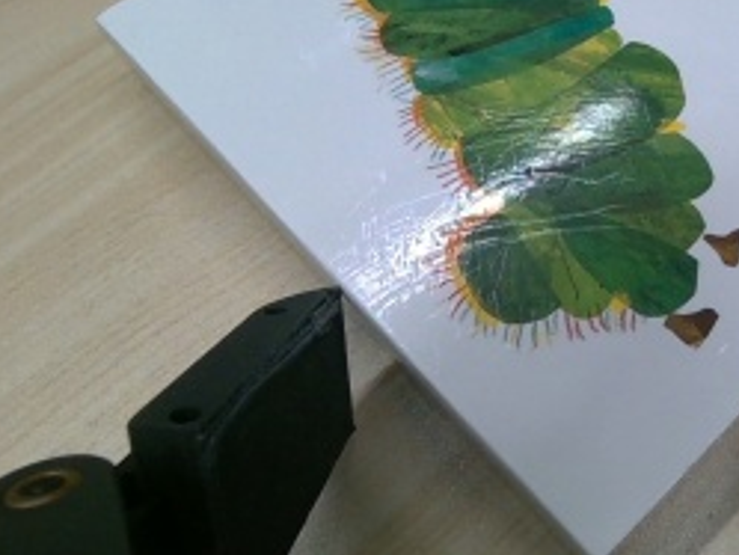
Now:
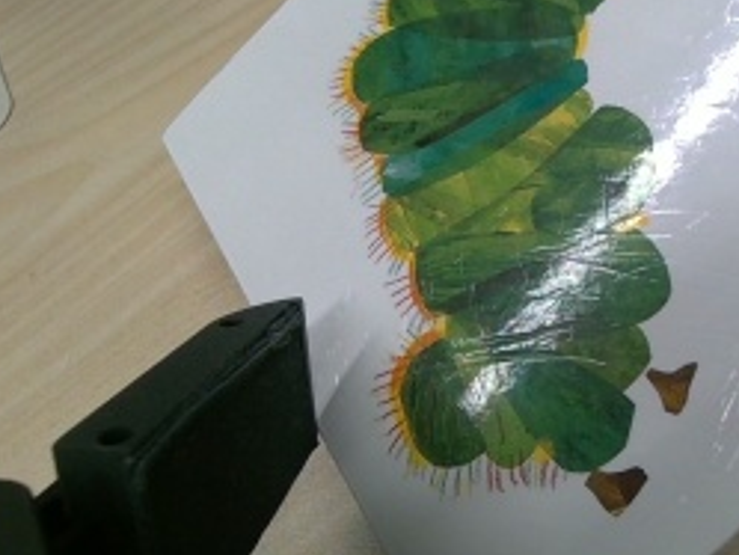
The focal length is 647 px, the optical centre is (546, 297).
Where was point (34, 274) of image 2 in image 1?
out of view
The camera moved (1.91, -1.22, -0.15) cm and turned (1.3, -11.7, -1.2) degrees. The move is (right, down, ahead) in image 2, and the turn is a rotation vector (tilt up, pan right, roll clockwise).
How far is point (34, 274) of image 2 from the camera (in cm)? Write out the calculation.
Same point in image 1: out of view, so can't triangulate
Estimated depth ≈ 14.5 cm
